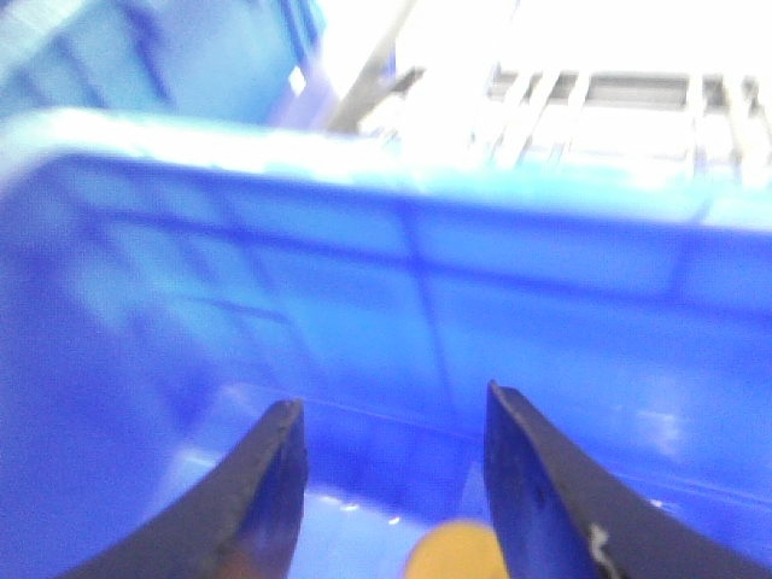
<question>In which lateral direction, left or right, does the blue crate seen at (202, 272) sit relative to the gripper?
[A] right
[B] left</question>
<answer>B</answer>
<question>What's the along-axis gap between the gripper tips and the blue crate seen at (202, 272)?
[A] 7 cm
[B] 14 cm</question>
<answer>B</answer>
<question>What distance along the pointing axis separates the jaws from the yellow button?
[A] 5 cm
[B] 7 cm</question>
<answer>A</answer>
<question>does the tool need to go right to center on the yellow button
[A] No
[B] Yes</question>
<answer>B</answer>
